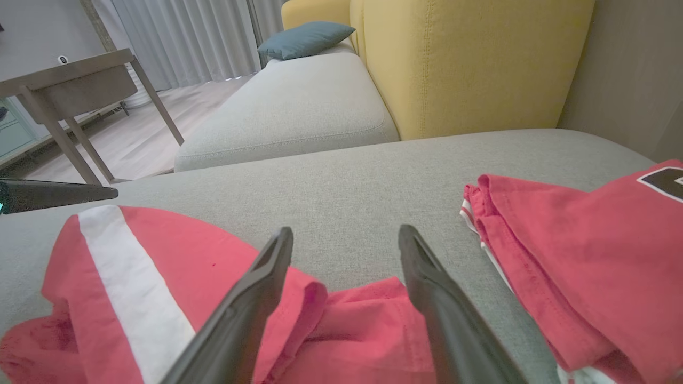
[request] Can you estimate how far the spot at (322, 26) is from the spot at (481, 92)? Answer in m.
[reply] 1.440 m.
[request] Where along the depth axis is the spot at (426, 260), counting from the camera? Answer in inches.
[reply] 3.4 in.
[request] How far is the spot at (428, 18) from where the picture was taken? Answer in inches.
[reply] 16.8 in.
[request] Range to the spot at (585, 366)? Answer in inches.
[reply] 5.2 in.
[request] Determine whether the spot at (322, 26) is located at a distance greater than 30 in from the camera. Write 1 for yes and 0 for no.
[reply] 1
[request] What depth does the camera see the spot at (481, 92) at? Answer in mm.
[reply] 473 mm.
